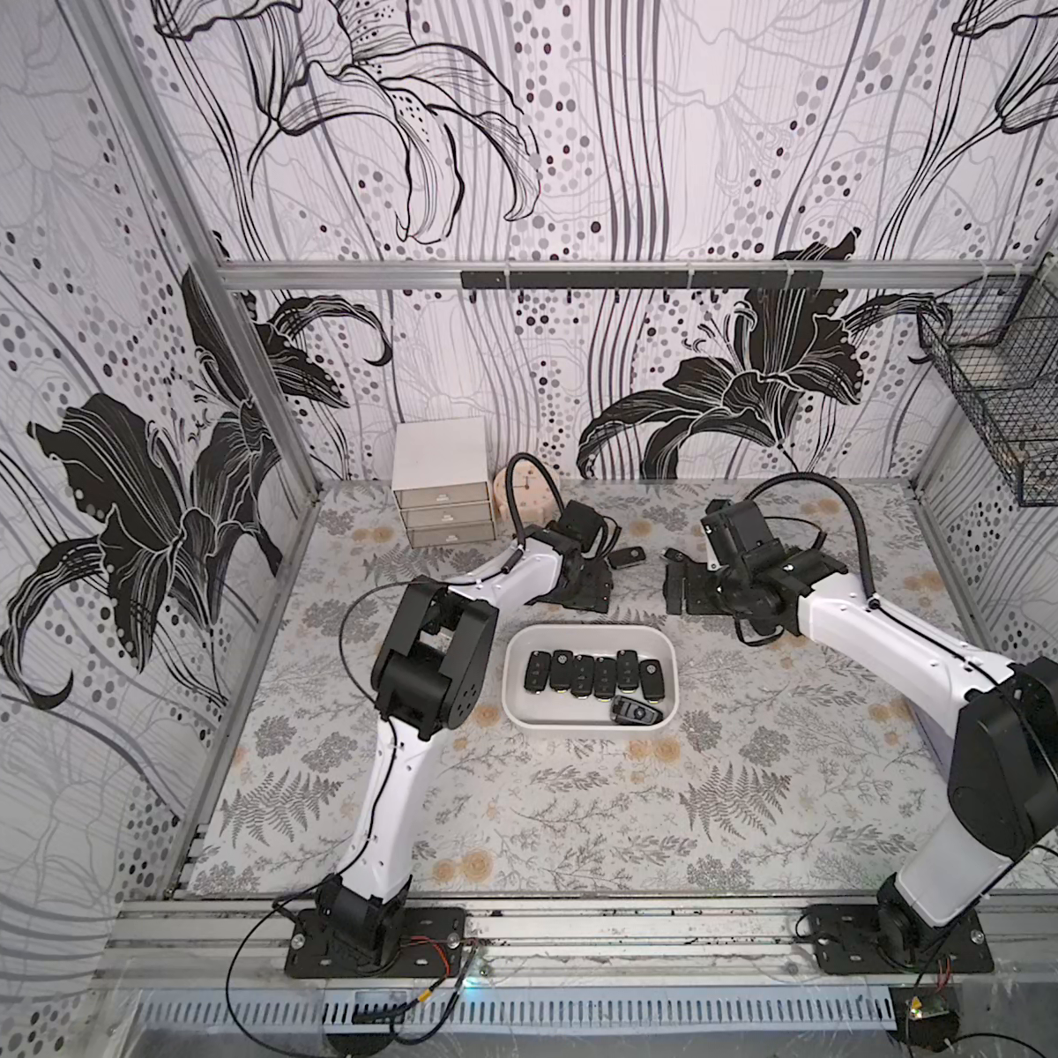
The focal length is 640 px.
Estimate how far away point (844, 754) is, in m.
0.90
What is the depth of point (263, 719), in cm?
93.5
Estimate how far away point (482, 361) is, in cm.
107.3
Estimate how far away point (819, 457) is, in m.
1.24
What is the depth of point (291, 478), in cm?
120.8
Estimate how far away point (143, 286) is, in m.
0.80
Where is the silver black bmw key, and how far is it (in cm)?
(624, 708), 92.6 cm
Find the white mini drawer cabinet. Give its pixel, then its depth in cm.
(439, 466), 105.3 cm
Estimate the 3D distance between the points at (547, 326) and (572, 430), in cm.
21.4
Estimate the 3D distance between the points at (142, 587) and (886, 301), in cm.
112.2
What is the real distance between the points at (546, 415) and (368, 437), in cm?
33.4
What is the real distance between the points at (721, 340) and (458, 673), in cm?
72.7
